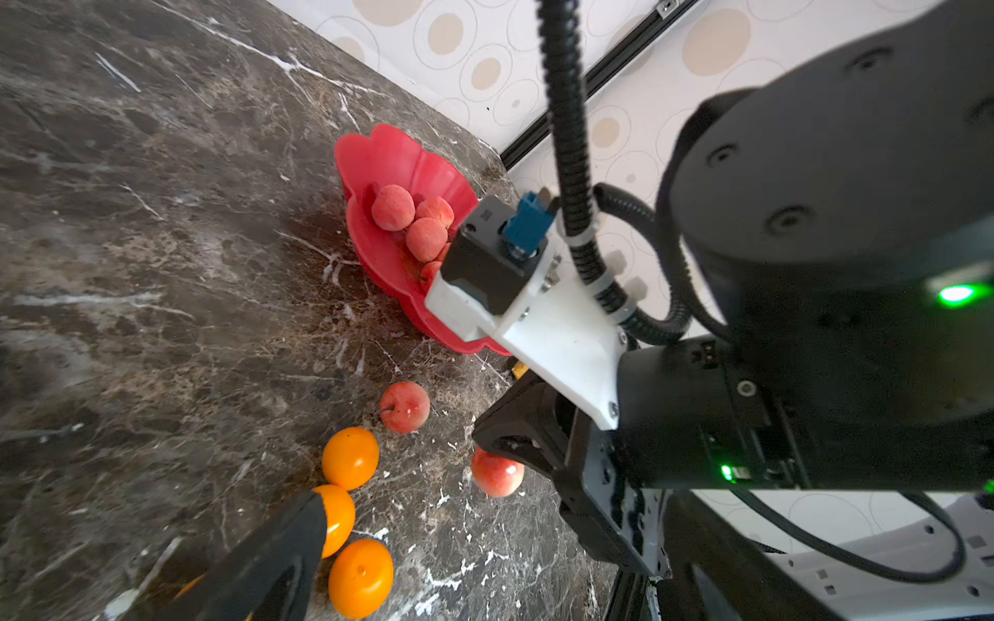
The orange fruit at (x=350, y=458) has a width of 1.2 in.
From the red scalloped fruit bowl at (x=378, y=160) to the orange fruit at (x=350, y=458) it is 10.5 in.
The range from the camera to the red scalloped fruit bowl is 13.8 in.
